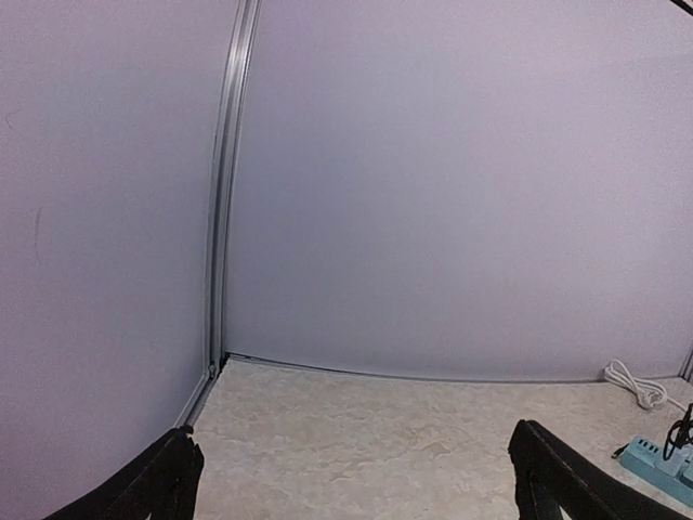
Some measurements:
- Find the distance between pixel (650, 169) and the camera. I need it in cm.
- Approx. 62.2 centimeters.
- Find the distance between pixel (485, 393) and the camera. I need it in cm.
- Approx. 63.7 centimeters.
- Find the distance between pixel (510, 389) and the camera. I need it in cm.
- Approx. 65.4 centimeters.
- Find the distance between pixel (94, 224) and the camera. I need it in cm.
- Approx. 27.3 centimeters.
